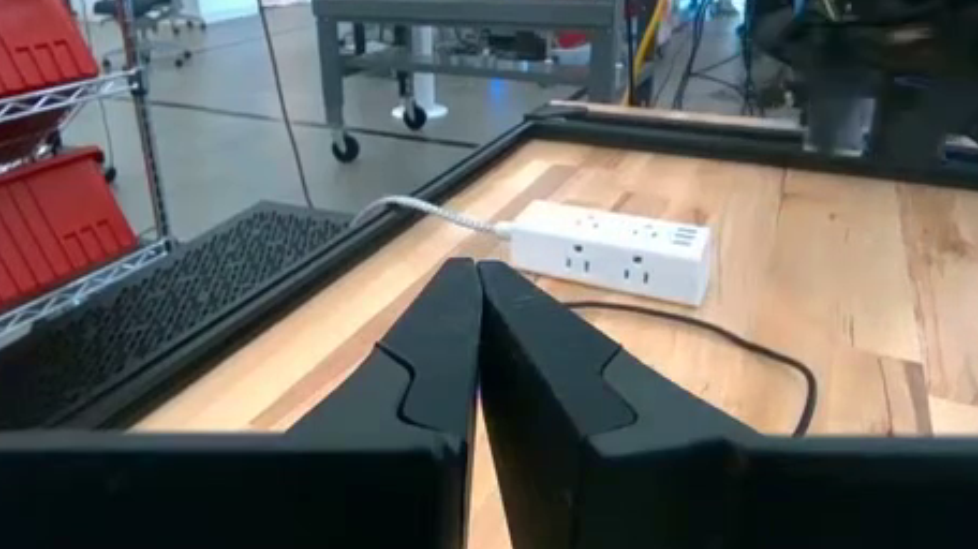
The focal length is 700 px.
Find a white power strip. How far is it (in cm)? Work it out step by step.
Location: (612, 249)
Edges: (510, 234), (708, 268)
Size in the image = sqrt((708 - 510)**2 + (268 - 234)**2) = 201 px
Real size ~ 13.2 cm
Distance from the camera = focal length * real size / size in the image = 700 * 13.2 / 201 = 46.0 cm
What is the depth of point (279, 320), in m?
0.46
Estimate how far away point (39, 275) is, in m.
1.18
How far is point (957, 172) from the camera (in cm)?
60.3
